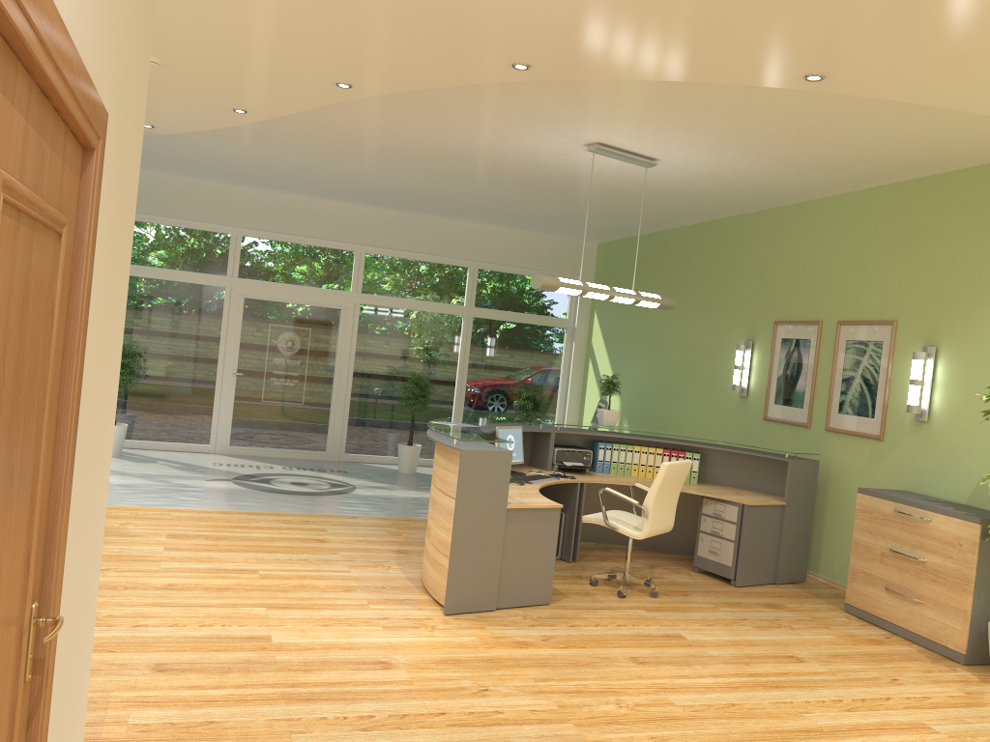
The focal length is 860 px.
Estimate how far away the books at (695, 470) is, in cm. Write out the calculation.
Edge pixels: (696, 452), (693, 484)
Real size ≈ 29.8 cm
Size in pixels = sqrt((696 - 693)^2 + (484 - 452)^2) = 32 px
Distance from the camera = focal length * real size / size in pixels = 860 * 29.8 / 32 = 800.9 cm
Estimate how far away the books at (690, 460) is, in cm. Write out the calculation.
Edge pixels: (689, 451), (687, 483)
Real size ≈ 29.8 cm
Size in pixels = sqrt((689 - 687)^2 + (483 - 451)^2) = 32 px
Distance from the camera = focal length * real size / size in pixels = 860 * 29.8 / 32 = 800.9 cm
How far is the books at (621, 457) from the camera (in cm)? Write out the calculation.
Edge pixels: (623, 444), (620, 475)
Real size ≈ 29.5 cm
Size in pixels = sqrt((623 - 620)^2 + (475 - 444)^2) = 31 px
Distance from the camera = focal length * real size / size in pixels = 860 * 29.5 / 31 = 818.4 cm
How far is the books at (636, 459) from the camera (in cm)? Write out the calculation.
Edge pixels: (637, 445), (635, 477)
Real size ≈ 30.1 cm
Size in pixels = sqrt((637 - 635)^2 + (477 - 445)^2) = 32 px
Distance from the camera = focal length * real size / size in pixels = 860 * 30.1 / 32 = 808.9 cm
